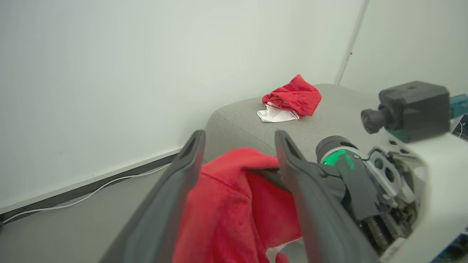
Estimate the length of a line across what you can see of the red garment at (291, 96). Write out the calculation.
Physical size ≈ 11.4 cm
Opposite edges: (287, 110), (300, 75)
Size in the image = sqrt((300 - 287)^2 + (110 - 75)^2) = 37 px
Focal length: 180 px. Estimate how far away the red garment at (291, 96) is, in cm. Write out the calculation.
Depth = focal length * physical size / size in the image = 180 * 11.4 / 37 = 55.5 cm
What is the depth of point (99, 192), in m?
0.585
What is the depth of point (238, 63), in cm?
77.5
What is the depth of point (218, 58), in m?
0.697
